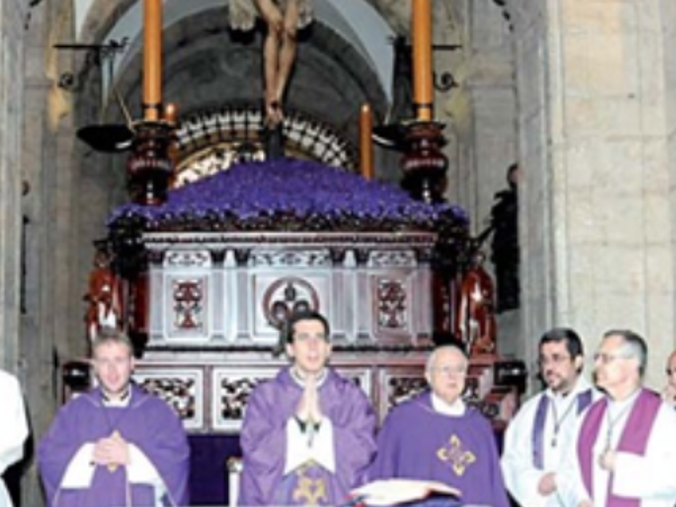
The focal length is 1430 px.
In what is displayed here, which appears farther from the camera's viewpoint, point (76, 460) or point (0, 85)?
point (0, 85)

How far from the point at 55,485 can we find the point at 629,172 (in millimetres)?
4680

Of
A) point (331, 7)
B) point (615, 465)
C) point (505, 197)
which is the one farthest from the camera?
point (331, 7)

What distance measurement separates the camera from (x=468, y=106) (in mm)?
14681

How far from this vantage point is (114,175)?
20.7 meters

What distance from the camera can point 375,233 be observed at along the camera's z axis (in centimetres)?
958

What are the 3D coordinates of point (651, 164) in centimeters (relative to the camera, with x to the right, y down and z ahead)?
(205, -58, 943)

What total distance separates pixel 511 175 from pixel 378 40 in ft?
28.4

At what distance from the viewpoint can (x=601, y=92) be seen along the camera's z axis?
31.1 ft

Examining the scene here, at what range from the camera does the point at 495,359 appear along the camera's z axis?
30.7 feet

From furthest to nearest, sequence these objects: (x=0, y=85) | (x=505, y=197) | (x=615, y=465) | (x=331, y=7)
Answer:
(x=331, y=7), (x=505, y=197), (x=0, y=85), (x=615, y=465)

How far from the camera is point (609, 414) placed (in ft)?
19.3

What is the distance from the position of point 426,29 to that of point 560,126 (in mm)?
1216

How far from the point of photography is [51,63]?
14818mm

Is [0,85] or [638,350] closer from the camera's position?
[638,350]

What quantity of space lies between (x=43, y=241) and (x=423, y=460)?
9.20 meters

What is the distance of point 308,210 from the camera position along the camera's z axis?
31.3ft

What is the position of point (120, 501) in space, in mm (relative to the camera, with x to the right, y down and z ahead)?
(-954, 1088, 6249)

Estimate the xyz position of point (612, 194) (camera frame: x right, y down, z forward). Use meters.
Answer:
(1.79, -0.39, 9.43)

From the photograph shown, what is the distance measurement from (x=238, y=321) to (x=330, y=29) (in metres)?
13.1

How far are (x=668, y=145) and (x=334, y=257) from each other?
2309 millimetres

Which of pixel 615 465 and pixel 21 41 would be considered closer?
pixel 615 465

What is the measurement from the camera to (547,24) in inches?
379
